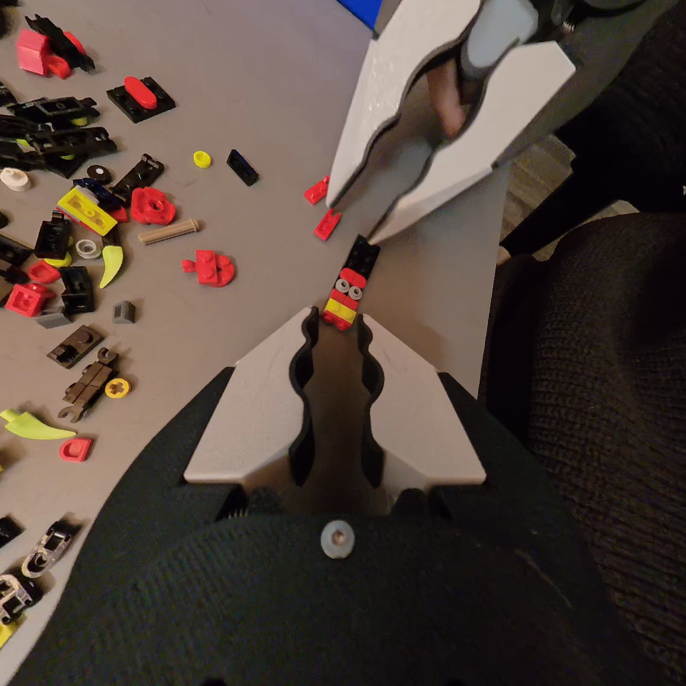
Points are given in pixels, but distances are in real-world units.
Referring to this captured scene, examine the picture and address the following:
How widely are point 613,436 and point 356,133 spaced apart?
0.601 feet

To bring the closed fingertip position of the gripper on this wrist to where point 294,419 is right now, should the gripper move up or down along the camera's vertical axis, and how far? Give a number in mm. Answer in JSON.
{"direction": "down", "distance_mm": 35}

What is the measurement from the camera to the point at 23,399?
10.4 cm

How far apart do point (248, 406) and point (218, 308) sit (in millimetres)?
73

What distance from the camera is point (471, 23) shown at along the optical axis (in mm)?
110

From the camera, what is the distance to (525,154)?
5.521ft

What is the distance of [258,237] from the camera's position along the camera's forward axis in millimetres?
152

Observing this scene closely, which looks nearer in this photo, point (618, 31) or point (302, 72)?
point (618, 31)

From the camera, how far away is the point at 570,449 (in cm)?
13.4

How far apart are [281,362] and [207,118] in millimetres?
151

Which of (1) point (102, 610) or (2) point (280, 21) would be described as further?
(2) point (280, 21)

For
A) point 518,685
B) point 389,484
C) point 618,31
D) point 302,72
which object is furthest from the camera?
point 302,72

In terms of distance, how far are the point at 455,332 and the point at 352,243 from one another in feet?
0.29

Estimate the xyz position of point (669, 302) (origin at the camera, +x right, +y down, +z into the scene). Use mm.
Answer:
(188, -24, 166)

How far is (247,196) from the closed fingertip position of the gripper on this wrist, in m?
0.08

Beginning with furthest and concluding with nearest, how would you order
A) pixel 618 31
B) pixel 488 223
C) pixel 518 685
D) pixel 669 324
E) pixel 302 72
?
pixel 488 223 → pixel 302 72 → pixel 669 324 → pixel 618 31 → pixel 518 685

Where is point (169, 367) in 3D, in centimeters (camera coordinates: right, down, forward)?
(-7.4, 1.1, 12.3)

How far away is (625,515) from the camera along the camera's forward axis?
119 mm

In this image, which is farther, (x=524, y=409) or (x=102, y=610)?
(x=524, y=409)

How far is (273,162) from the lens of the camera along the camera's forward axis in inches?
6.54

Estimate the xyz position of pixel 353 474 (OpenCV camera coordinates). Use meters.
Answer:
(0.005, 0.065, 0.143)

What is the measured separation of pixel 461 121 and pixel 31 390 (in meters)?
0.25

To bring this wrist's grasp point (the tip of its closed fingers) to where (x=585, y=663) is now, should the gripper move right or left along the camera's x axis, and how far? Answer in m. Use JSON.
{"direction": "right", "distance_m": 0.032}

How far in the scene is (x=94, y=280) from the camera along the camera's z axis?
12.0cm

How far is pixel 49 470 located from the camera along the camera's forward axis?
102 mm

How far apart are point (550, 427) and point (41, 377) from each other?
218 mm

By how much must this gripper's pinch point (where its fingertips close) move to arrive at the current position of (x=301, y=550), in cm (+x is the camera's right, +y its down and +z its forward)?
(-0.7, 5.0, -10.4)
